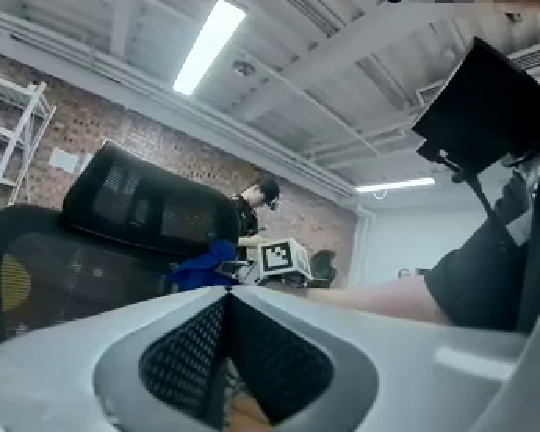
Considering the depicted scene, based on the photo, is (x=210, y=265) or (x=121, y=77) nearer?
(x=210, y=265)

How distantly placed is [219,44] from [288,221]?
278.4 centimetres

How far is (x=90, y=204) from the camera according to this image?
263 mm

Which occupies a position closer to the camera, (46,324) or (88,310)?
(46,324)

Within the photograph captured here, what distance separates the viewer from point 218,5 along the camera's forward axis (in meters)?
0.980

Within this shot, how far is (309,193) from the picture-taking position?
399.9cm

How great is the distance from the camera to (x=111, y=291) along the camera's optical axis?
1.034 ft

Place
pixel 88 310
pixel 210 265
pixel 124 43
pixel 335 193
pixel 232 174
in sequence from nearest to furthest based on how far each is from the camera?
pixel 88 310, pixel 210 265, pixel 124 43, pixel 232 174, pixel 335 193

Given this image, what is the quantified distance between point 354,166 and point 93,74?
4.030 metres

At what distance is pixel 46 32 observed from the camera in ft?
4.178

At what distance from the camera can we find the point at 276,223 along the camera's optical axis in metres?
3.570

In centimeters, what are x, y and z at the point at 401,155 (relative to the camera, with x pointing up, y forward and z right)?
(79.5, 325.4, 192.3)

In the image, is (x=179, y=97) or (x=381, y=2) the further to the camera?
(x=179, y=97)

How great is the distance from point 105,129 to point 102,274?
2641 mm

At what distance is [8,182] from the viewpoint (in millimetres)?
1369

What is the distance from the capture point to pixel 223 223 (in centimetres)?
49.1

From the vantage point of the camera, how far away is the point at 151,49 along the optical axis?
75.89 inches

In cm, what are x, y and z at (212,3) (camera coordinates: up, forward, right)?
(175.0, 143.3, -40.9)

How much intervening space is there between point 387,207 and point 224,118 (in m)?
3.340

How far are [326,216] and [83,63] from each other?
14.010ft

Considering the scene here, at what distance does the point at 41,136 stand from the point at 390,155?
4194mm

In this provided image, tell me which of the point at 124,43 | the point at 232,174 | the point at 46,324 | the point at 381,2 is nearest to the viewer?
the point at 46,324

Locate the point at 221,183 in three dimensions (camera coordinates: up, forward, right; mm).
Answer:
(420, 3097, -640)
